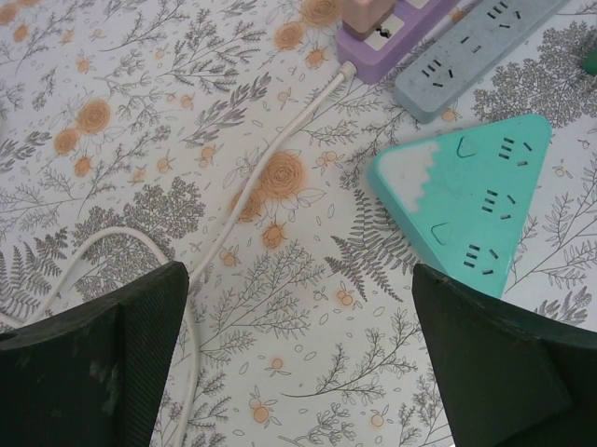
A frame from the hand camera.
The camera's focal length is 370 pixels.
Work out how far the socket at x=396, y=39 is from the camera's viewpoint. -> 30.2 cm
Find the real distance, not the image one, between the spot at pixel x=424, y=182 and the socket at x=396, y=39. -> 13.0 cm
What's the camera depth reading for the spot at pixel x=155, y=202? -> 35.5 cm
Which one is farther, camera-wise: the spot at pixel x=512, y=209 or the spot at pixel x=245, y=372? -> The spot at pixel x=245, y=372
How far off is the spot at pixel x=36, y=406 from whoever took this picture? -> 6.7 cm
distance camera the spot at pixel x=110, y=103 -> 38.7 cm
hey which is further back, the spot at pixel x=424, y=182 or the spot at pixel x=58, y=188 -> The spot at pixel x=58, y=188
